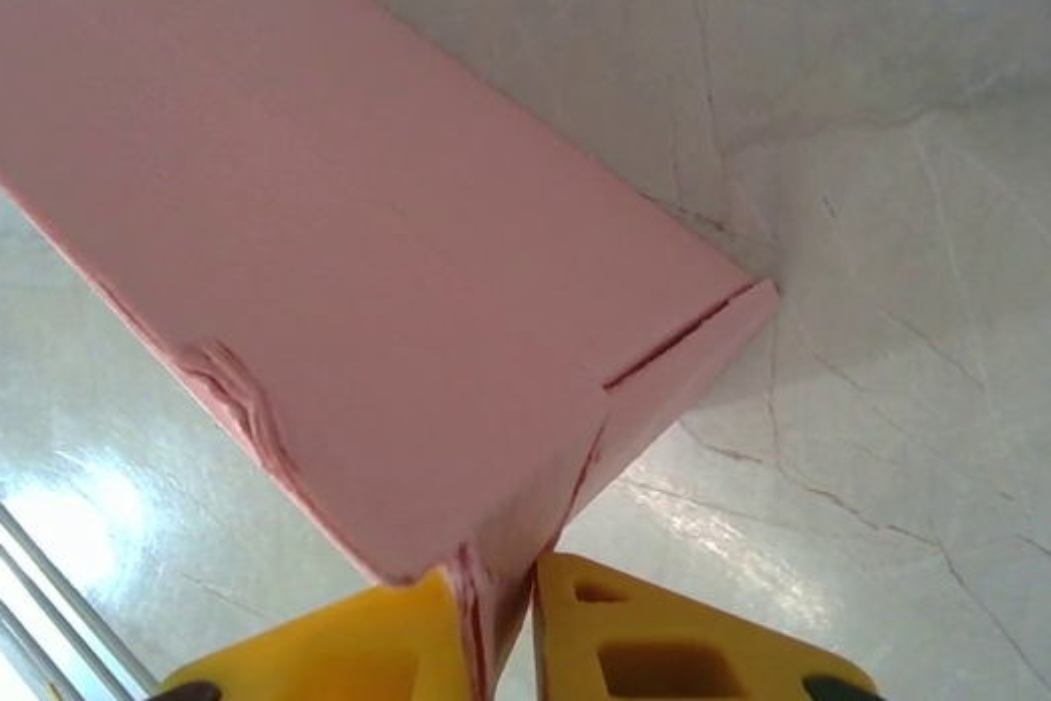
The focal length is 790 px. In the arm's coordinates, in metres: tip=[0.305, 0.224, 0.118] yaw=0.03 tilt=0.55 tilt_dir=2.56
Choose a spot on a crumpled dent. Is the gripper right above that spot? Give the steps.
Crumpled dent: at (234, 381)
Going straight down, the gripper lands at: (708, 387)
Offset right in the picture ≈ -0.017 m
Offset up in the picture ≈ 0.030 m
Picture right, in the arm's axes = (cos(yaw), sin(yaw)) = (cos(0.03), sin(0.03)) = (1.000, 0.030)
Picture up, in the arm's axes = (-sin(yaw), cos(yaw)) = (-0.030, 1.000)
Move = offset right * picture right + offset up * picture up = -0.017 * (1.000, 0.030) + 0.030 * (-0.030, 1.000) = (-0.018, 0.029) m
Target = tip + move = (0.305, 0.224) + (-0.018, 0.029) = (0.287, 0.253) m
Length of the move = sqrt((-0.018)^2 + 0.029^2) = 0.034 m
Lined up (within 0.02 m)? 0.034 >= 0.02, so no
